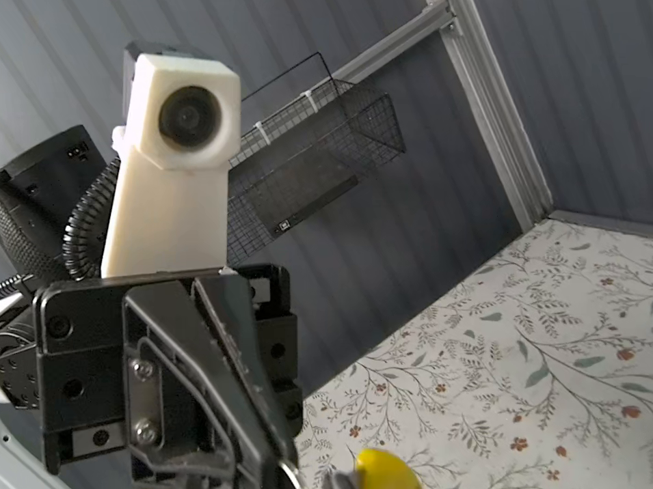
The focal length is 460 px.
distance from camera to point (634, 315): 23.2 in
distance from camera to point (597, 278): 26.3 in
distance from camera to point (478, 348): 26.1 in
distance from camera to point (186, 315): 5.6 in
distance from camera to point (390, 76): 30.8 in
